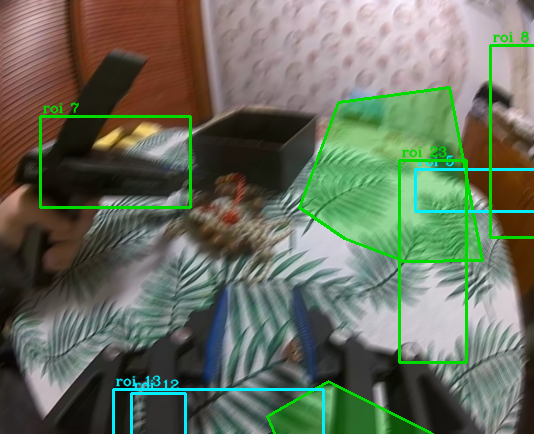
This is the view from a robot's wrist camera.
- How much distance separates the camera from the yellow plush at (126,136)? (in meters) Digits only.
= 0.68
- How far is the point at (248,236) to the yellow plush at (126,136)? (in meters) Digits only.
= 0.75
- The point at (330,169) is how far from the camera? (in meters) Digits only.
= 0.30
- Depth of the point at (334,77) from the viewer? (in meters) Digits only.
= 1.72
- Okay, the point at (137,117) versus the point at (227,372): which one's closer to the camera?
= point at (227,372)
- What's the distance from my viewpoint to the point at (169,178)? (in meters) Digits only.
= 0.15
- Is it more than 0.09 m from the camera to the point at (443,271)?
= Yes.
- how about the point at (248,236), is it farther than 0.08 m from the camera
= Yes.
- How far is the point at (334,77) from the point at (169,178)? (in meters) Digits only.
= 2.09
